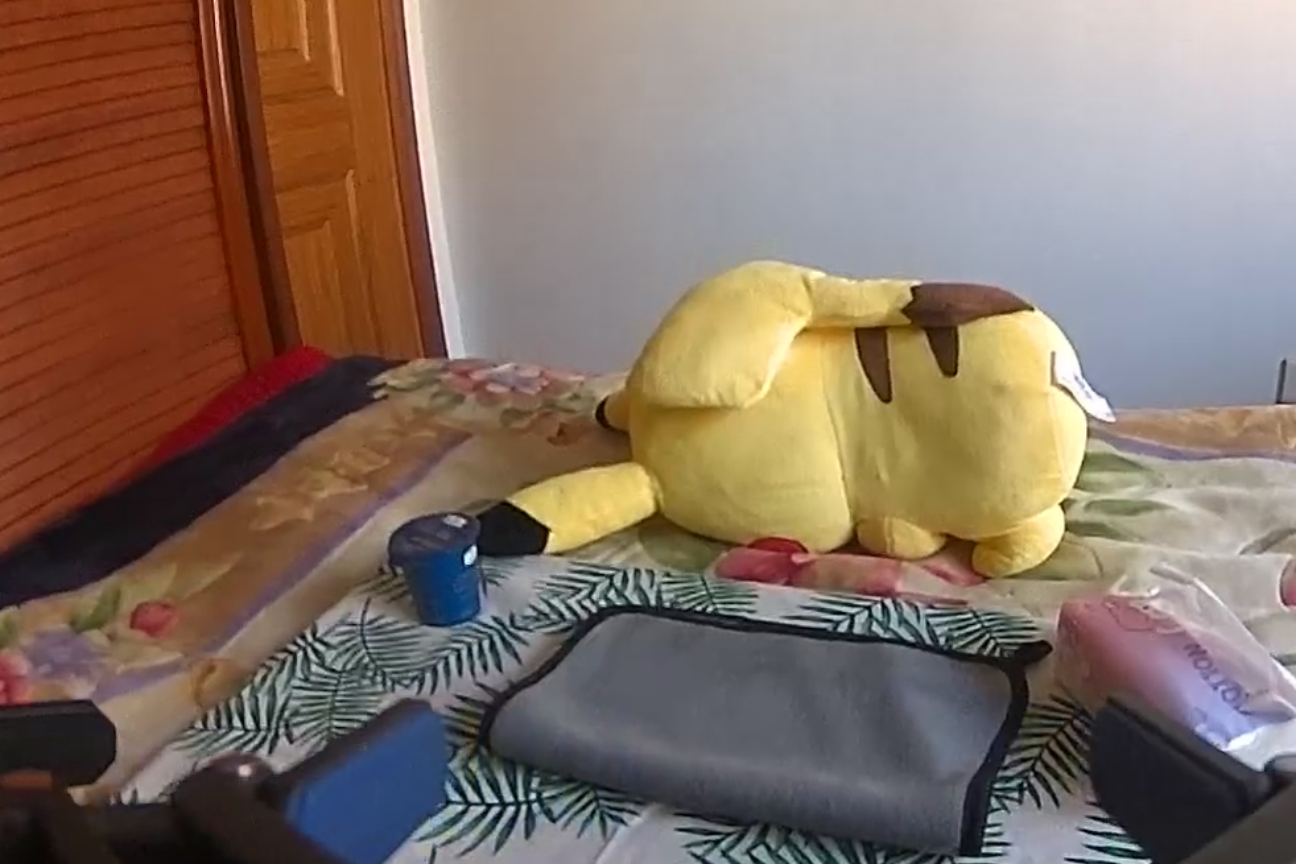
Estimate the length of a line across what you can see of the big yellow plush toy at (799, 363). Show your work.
True size ≈ 21.8 cm
Edges: (792, 538), (804, 268)
Size in pixels = √((804 − 792)² + (538 − 268)²) = 270 px
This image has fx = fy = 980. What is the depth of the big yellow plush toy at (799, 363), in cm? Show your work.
Depth = focal length × true size ÷ size in pixels = 980 × 21.8 ÷ 270 = 79.1 cm
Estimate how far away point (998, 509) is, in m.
0.74
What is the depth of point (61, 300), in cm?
75.7
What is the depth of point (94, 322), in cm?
80.2
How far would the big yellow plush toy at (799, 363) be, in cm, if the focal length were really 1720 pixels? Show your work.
Depth = focal length × true size ÷ size in pixels = 1720 × 21.8 ÷ 270 = 138.9 cm
